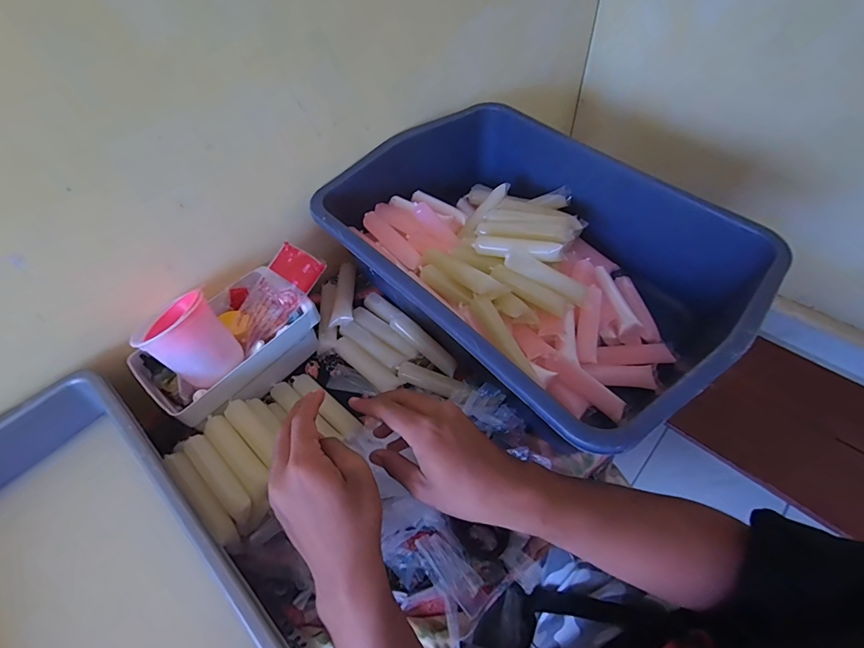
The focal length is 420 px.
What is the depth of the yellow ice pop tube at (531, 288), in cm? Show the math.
Opposite edges: (490, 270), (567, 310)
Actual size ≈ 10.6 cm
Apparent size = √((567 - 490)² + (310 - 270)²) = 87 px
Depth = focal length × actual size / apparent size = 420 × 10.6 / 87 = 51.2 cm
